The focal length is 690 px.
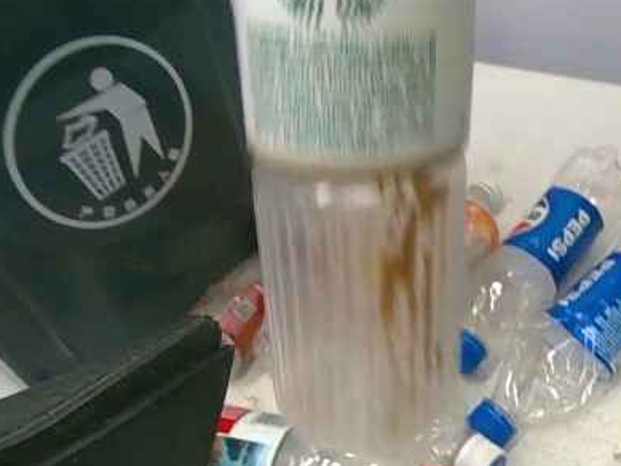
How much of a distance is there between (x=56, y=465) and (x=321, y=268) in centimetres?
8.0

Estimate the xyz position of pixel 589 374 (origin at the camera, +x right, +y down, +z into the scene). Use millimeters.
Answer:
(189, 96, 442)

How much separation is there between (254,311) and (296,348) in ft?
1.201

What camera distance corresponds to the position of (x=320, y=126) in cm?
14.4

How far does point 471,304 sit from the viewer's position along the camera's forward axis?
51.4cm

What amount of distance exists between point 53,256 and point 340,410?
366mm

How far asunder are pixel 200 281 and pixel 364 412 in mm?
447

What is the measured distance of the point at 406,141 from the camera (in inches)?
5.68

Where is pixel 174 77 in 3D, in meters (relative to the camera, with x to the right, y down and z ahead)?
(-0.092, -0.109, 0.515)

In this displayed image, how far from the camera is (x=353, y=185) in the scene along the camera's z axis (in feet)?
0.488

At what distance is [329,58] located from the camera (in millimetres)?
136

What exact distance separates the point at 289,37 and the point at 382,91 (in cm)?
2.0

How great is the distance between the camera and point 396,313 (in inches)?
6.50

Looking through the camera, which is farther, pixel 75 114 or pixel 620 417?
pixel 75 114

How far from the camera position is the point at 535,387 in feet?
1.461

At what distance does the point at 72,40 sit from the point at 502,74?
19.95 inches

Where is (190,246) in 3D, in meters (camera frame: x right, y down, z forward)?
(-0.093, 0.011, 0.587)

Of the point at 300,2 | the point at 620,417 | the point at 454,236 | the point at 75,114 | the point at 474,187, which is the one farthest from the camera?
the point at 474,187

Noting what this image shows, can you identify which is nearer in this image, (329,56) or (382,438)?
(329,56)

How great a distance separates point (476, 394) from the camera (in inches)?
18.93

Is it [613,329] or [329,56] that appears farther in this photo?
[613,329]

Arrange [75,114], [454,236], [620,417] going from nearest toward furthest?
[454,236]
[620,417]
[75,114]

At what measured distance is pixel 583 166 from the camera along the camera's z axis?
55.0cm
